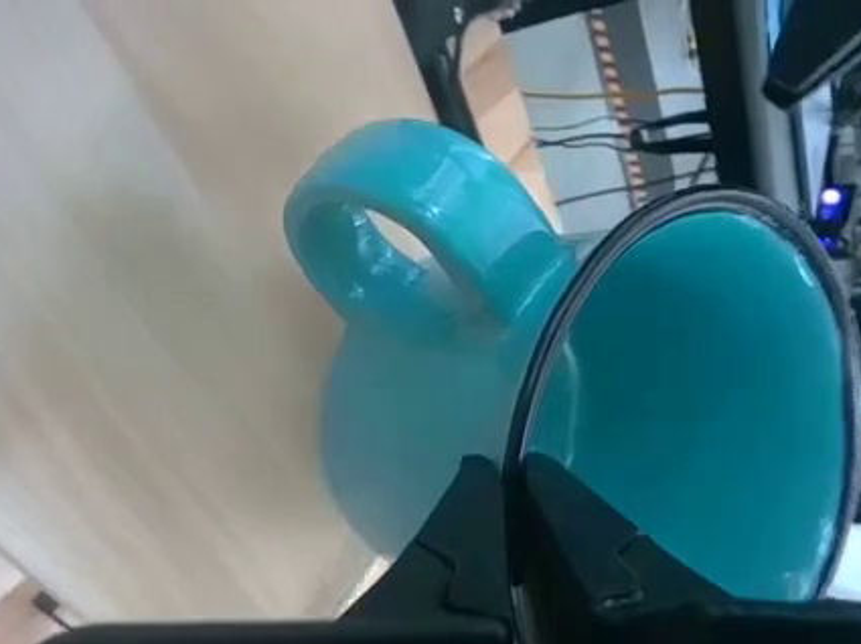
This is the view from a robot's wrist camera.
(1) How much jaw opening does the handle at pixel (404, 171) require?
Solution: The physical width of the handle at pixel (404, 171) comes out to 4.9 centimeters.
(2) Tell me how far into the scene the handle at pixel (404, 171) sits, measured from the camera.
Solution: In camera coordinates, the handle at pixel (404, 171) has a depth of 11.8 centimeters.
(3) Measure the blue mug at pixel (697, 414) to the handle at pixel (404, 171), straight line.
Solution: A straight line from the blue mug at pixel (697, 414) to the handle at pixel (404, 171) would be 9.9 centimeters long.
